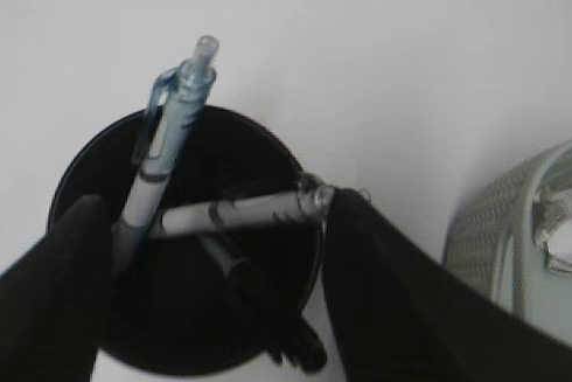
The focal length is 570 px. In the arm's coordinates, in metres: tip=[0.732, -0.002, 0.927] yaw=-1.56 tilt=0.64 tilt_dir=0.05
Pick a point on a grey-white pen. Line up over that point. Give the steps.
Grey-white pen: pixel (241, 212)
Where the gripper would land: (223, 239)
Gap right in the picture: about 0.006 m
Gap up in the picture: about 0.009 m
Picture right, in the arm's axes = (cos(yaw), sin(yaw)) = (cos(-1.56), sin(-1.56)) = (0.011, -1.000)
Picture up, in the arm's axes = (-sin(yaw), cos(yaw)) = (1.000, 0.011)
Move = gap right * picture right + gap up * picture up = 0.006 * (0.011, -1.000) + 0.009 * (1.000, 0.011) = (0.009, -0.006) m
Target = tip + move = (0.732, -0.002) + (0.009, -0.006) = (0.741, -0.008) m
Length of the move = sqrt(0.009^2 + (-0.006)^2) = 0.011 m
Lined up before moving (within 0.02 m)? 0.011 < 0.02, so yes
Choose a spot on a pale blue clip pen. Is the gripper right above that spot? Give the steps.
Pale blue clip pen: pixel (165, 151)
Where the gripper would land: (223, 239)
Gap right in the picture: about -0.017 m
Gap up in the picture: about 0.027 m
Picture right, in the arm's axes = (cos(yaw), sin(yaw)) = (cos(-1.56), sin(-1.56)) = (0.011, -1.000)
Picture up, in the arm's axes = (-sin(yaw), cos(yaw)) = (1.000, 0.011)
Move = gap right * picture right + gap up * picture up = -0.017 * (0.011, -1.000) + 0.027 * (1.000, 0.011) = (0.027, 0.017) m
Target = tip + move = (0.732, -0.002) + (0.027, 0.017) = (0.759, 0.015) m
Length of the move = sqrt(0.027^2 + 0.017^2) = 0.032 m
Lined up (within 0.02 m)? 0.032 >= 0.02, so no
